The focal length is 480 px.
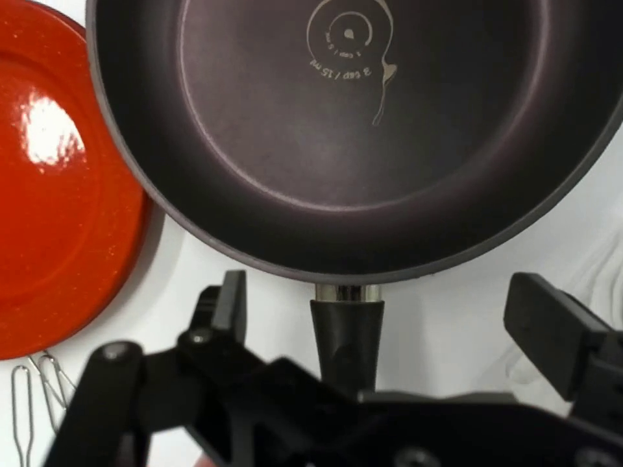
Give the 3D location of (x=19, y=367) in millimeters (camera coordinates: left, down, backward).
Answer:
(229, 105, -361)

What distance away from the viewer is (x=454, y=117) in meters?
0.315

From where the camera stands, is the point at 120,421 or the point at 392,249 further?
the point at 392,249

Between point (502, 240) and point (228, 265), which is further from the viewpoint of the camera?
point (228, 265)

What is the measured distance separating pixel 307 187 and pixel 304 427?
0.832 ft

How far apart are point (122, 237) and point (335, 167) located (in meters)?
0.152

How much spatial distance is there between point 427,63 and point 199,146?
0.161m

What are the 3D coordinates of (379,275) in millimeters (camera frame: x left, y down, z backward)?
(-38, 23, -268)

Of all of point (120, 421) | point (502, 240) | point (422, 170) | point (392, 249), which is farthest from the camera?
point (422, 170)

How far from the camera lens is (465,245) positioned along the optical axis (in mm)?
270

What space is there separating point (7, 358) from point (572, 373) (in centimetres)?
34.8

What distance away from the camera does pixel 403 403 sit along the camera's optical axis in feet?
0.333

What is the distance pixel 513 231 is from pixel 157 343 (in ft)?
0.829

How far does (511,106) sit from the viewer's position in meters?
0.311

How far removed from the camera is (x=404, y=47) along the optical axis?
317 mm

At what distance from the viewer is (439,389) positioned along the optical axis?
13.15 inches

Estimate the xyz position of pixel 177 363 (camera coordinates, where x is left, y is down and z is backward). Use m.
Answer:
(0.032, 0.031, -0.110)

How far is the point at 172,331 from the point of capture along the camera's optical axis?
0.347 meters

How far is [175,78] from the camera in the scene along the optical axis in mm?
329

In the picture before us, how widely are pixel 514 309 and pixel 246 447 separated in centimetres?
10.4

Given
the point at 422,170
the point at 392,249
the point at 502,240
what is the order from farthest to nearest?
1. the point at 422,170
2. the point at 392,249
3. the point at 502,240

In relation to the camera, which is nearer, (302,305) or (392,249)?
(392,249)

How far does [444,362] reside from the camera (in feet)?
1.091
